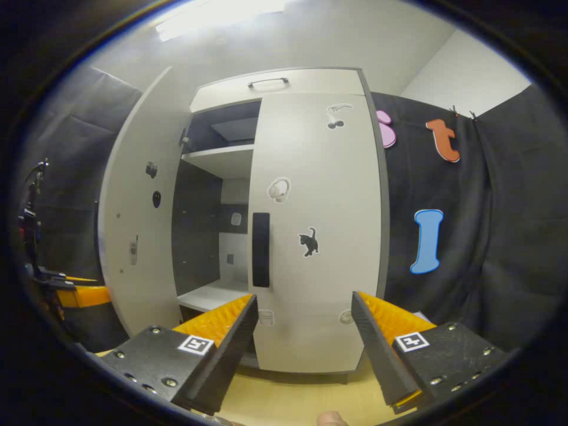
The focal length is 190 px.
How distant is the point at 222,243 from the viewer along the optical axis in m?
0.711

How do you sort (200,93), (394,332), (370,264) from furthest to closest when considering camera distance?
1. (200,93)
2. (370,264)
3. (394,332)

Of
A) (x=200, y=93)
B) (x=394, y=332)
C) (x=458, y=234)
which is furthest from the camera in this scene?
(x=458, y=234)

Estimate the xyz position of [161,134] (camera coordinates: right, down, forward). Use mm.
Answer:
(-293, -210, 341)

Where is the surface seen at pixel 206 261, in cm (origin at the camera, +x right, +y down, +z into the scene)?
(-27.6, 19.2, 60.9)

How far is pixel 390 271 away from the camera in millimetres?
650

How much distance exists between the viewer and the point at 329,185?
1.094ft

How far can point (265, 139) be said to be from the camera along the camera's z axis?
1.202 ft

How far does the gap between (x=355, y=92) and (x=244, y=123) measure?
1.183 ft

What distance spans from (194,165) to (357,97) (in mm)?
502

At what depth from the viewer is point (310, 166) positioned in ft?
1.126

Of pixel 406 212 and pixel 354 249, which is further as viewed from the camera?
pixel 406 212

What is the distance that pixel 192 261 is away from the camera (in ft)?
1.731

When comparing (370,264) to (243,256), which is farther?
(243,256)

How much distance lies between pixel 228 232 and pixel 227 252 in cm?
9.1

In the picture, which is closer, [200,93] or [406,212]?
[200,93]

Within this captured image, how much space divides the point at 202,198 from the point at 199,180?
6.8 cm

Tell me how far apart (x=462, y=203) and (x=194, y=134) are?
42.36 inches

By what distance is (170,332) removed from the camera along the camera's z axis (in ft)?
0.224

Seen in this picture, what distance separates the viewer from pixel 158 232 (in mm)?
373

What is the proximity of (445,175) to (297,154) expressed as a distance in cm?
70.1

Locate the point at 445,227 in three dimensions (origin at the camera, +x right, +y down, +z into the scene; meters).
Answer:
(0.676, 0.065, 0.581)

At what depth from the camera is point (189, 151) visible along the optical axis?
473 millimetres
